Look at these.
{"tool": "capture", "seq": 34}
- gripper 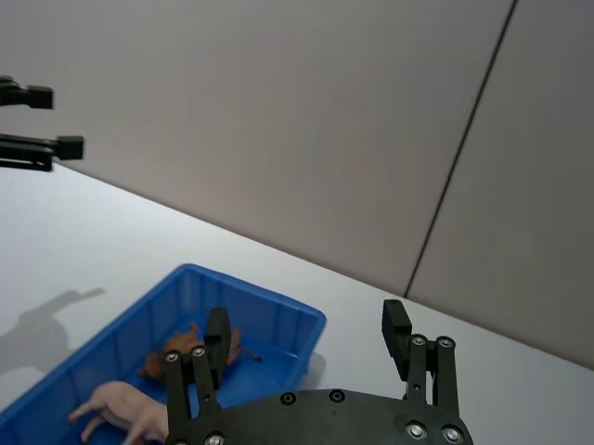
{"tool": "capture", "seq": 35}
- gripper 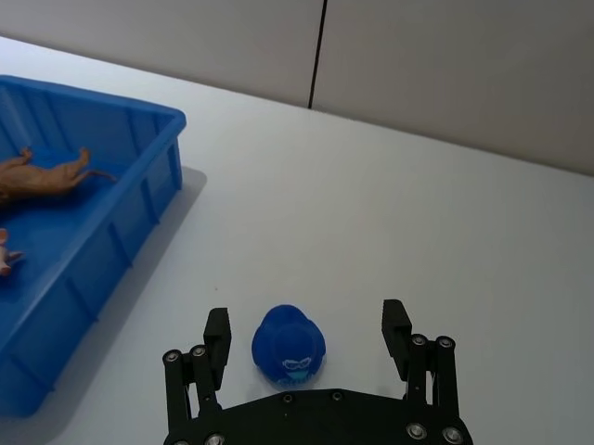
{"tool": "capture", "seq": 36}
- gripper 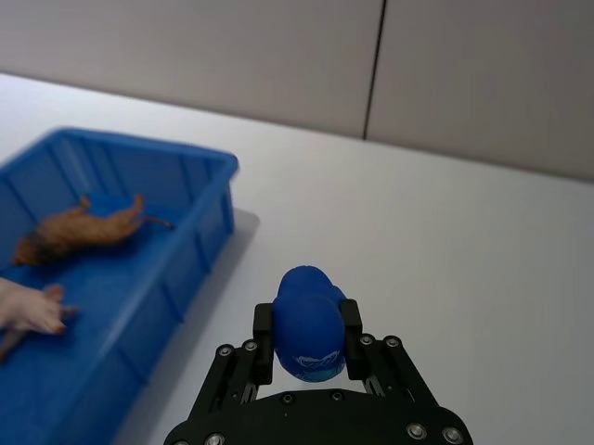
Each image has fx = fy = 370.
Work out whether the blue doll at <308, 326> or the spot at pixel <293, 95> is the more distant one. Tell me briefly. The spot at pixel <293, 95>, by depth.
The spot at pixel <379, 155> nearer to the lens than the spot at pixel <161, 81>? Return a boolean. true
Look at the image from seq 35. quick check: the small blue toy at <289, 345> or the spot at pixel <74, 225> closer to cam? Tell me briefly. Closer: the small blue toy at <289, 345>
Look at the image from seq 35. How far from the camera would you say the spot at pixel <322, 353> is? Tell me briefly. It's roughly 232 millimetres from the lens.
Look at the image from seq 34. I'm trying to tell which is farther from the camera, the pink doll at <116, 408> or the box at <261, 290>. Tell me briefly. The box is farther.
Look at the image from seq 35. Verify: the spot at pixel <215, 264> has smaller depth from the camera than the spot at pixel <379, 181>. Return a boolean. true
